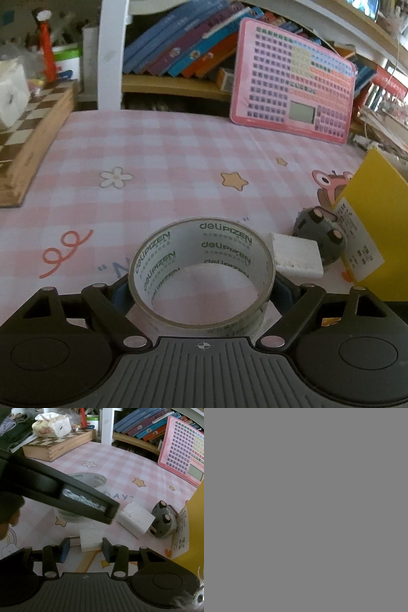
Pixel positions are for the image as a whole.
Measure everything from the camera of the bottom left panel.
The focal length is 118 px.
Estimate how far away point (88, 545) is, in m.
0.13
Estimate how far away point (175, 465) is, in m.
0.29
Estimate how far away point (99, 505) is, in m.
0.07
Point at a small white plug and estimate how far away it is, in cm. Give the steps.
Location: (90, 540)
Edge pixels: (91, 528), (93, 550)
Size in the image = √((93 − 91)² + (550 − 528)²) = 22 px
Real size ≈ 2.7 cm
Distance = focal length × real size ÷ size in the image = 118 × 2.7 ÷ 22 = 14.5 cm
